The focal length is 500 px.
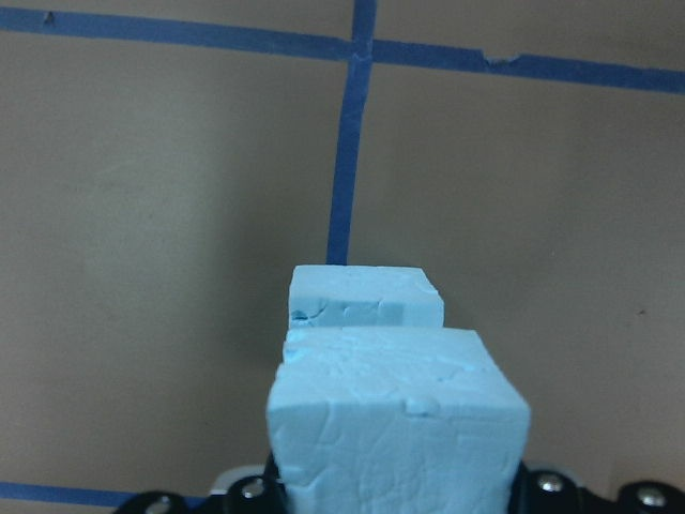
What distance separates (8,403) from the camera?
256 mm

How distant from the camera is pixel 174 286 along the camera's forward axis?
0.24 m

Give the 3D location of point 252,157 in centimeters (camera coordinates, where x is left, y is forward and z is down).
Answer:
(4.3, 23.0, -4.7)

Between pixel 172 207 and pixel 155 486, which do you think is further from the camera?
pixel 155 486

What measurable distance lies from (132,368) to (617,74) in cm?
27.0

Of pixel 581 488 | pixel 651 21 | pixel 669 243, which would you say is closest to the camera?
pixel 581 488

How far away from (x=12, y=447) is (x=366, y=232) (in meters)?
0.22

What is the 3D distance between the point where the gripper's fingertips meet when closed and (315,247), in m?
0.10

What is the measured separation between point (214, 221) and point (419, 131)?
10.5 centimetres

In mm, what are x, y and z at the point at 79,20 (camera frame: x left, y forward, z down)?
(117, 218, -105)

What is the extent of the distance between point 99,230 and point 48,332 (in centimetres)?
6.0

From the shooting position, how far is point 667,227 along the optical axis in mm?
237

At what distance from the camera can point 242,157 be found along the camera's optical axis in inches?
9.07

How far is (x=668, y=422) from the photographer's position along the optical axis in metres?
0.26

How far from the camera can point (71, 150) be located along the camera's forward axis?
0.754ft

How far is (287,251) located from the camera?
0.785ft

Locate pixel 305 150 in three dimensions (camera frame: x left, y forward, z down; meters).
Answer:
(0.018, 0.230, -0.050)

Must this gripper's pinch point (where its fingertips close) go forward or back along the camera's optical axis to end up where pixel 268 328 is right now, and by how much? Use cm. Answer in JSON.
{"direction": "forward", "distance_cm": 8.7}

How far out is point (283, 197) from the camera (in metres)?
0.23

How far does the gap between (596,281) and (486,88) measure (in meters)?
0.11

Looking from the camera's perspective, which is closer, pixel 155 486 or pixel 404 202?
pixel 404 202

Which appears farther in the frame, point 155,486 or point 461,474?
point 155,486

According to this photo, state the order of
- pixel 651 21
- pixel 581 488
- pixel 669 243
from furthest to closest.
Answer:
pixel 669 243
pixel 651 21
pixel 581 488

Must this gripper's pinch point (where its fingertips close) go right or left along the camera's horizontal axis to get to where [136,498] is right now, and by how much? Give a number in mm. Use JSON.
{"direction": "left", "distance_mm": 56}

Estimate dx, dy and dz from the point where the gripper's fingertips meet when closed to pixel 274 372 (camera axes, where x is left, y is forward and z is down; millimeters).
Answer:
(48, 92, 0)

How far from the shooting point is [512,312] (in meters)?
0.24

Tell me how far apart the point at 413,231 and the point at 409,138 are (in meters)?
0.04
